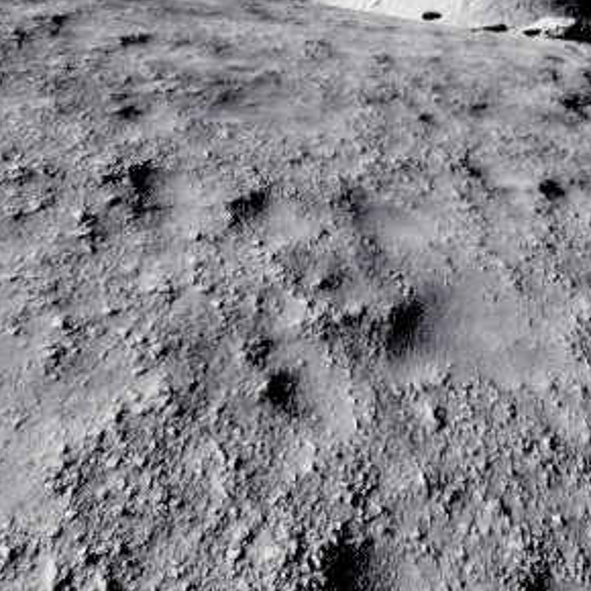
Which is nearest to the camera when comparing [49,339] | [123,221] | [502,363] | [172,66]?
[49,339]

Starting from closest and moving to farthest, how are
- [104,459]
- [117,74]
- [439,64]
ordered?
[104,459], [117,74], [439,64]

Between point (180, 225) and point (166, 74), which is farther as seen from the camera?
point (166, 74)

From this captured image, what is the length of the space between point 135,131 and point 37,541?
15.0 ft

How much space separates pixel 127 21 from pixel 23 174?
4706 mm

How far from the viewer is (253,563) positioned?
11.4 feet

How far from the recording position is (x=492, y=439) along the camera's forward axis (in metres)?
4.51

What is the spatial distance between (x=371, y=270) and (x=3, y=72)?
470cm

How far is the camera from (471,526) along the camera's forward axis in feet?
12.9

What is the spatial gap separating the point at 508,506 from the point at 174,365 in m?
2.33

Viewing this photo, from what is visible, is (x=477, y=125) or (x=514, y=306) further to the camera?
(x=477, y=125)

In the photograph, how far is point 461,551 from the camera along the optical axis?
12.4ft

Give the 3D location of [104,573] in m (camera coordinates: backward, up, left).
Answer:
(-3.28, -1.35, 0.92)

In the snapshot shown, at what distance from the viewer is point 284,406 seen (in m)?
4.34

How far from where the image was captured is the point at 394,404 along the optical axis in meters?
4.57

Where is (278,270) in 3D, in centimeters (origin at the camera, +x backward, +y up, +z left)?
(-549, 23, 14)

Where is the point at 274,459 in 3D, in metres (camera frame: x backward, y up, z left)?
(-4.00, -0.98, 0.12)

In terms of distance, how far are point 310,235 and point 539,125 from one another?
18.5ft

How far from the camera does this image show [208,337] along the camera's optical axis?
4.69 m

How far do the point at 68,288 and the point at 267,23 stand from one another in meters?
8.09

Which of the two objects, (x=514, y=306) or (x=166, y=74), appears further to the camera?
(x=166, y=74)

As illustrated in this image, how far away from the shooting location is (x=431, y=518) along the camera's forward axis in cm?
391

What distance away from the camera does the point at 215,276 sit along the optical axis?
5.24 meters
